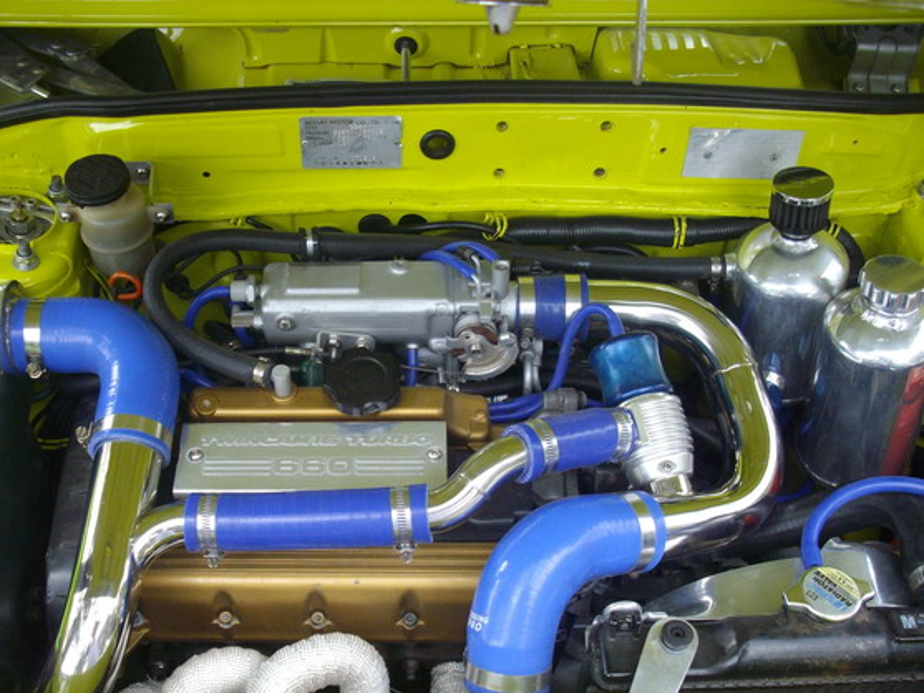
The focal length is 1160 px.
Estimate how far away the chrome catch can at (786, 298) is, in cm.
108.0
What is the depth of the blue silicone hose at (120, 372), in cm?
88.1
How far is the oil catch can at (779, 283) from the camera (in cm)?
108.0
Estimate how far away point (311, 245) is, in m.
1.04
